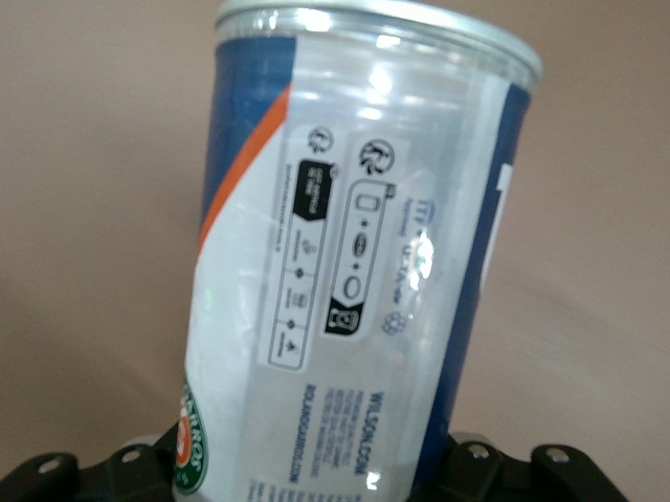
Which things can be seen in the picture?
A clear labelled canister and black gripper parts
What's the camera depth reading for the can at 356,261?
0.083 metres
How far from point 263,299 is the can at 356,261?
0.021 metres
What's the range from the camera to point 146,329?
0.295 metres
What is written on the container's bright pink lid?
The lid isn't bright pink; it's a pale silvery grey.
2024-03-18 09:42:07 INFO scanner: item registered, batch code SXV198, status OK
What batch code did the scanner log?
The scanner logged batch code SXV198.
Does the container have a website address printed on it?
Yes, it does
